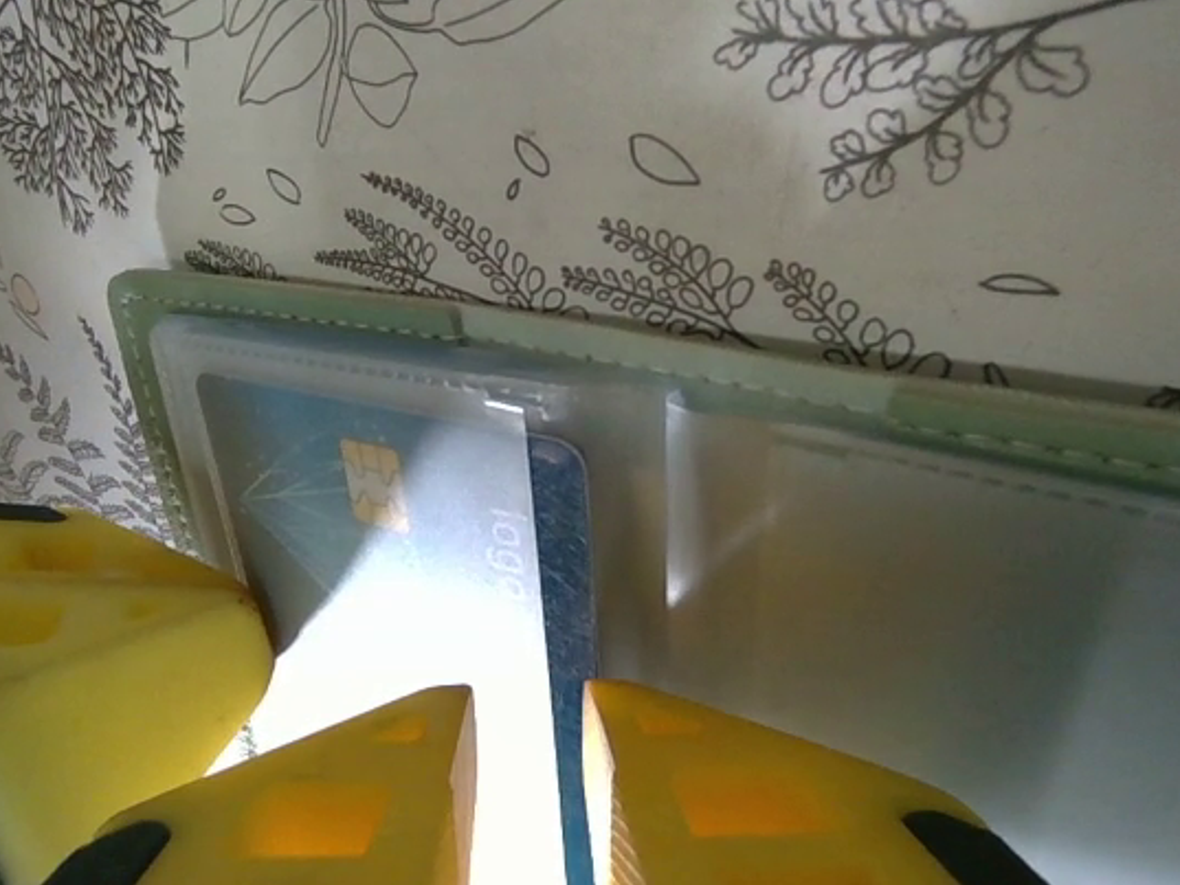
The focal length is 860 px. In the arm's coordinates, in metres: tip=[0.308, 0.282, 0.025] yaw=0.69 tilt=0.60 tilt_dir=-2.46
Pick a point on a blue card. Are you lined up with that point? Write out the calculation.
Blue card: pixel (317, 486)
Spot straight below the gripper: (550, 701)
Offset right in the image ~ -0.031 m
Offset up in the image ~ 0.019 m
Image right, in the arm's axes = (cos(yaw), sin(yaw)) = (cos(0.69), sin(0.69)) = (0.771, 0.637)
Image up, in the arm's axes = (-sin(yaw), cos(yaw)) = (-0.637, 0.771)
Move = offset right * image right + offset up * image up = -0.031 * (0.771, 0.637) + 0.019 * (-0.637, 0.771) = (-0.036, -0.005) m
Target = tip + move = (0.308, 0.282) + (-0.036, -0.005) = (0.272, 0.277) m
Length of the move = sqrt((-0.036)**2 + (-0.005)**2) = 0.036 m
Lined up (within 0.02 m)? 0.036 >= 0.02, so no
